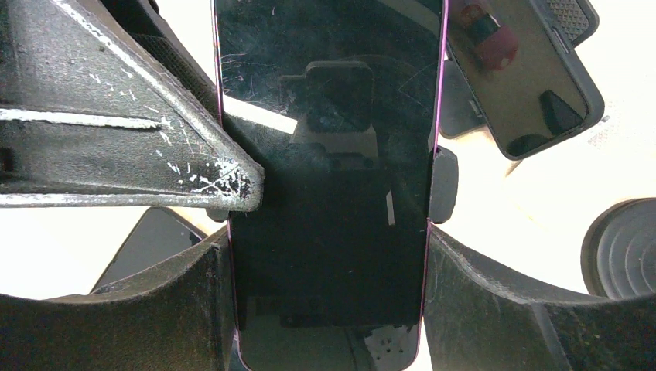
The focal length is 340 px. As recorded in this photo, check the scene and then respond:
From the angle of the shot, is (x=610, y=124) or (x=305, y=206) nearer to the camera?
(x=305, y=206)

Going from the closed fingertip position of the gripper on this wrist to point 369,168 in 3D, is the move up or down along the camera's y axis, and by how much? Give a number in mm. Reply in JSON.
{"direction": "up", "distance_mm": 23}

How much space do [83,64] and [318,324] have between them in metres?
0.108

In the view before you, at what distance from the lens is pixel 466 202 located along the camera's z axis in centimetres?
29.0

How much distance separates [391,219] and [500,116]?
17.7 centimetres

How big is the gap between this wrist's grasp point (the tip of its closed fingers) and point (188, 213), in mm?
215

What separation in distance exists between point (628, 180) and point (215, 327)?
0.333m

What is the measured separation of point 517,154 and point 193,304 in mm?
235

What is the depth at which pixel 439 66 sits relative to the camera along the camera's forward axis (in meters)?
0.105

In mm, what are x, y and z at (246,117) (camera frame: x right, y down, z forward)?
(-28, -23, 106)

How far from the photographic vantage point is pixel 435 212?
116mm

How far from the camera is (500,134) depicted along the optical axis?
0.250 metres

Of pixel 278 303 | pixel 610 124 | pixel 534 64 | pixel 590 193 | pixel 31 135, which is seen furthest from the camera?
pixel 590 193

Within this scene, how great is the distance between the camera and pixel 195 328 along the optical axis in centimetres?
8.7

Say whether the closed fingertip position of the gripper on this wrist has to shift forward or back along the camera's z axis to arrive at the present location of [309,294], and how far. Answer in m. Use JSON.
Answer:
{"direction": "back", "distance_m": 0.029}

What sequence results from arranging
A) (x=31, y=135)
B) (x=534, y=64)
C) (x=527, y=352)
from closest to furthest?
(x=527, y=352) < (x=31, y=135) < (x=534, y=64)

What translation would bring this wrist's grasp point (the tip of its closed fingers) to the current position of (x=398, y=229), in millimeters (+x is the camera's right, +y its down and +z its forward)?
(24, -2, -34)

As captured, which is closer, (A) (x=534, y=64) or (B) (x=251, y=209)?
(B) (x=251, y=209)

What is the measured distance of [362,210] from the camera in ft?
0.374

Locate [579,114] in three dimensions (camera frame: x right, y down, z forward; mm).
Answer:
(143, -45, 194)

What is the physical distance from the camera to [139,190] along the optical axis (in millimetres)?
98

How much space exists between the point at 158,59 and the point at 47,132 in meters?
0.043

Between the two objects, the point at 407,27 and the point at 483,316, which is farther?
the point at 407,27

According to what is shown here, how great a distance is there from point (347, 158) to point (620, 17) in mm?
353

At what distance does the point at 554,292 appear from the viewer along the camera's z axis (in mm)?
68

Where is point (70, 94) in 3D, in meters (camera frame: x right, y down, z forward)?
(-0.071, -0.026, 0.090)

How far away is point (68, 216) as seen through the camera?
13.01 inches
